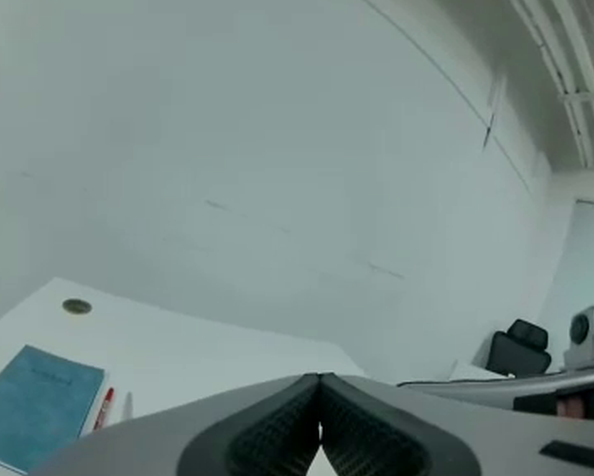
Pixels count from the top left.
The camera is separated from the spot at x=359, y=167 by 39.1 inches.
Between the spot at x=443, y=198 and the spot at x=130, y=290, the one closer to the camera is the spot at x=130, y=290.
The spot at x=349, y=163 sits 38.4 inches from the camera.
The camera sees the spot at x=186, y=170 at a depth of 30.9 inches.
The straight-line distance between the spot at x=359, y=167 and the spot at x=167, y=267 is 32.6 inches.
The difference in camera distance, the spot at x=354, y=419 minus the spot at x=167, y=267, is -29.1 inches.
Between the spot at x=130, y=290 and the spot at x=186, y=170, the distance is 17.8 inches.
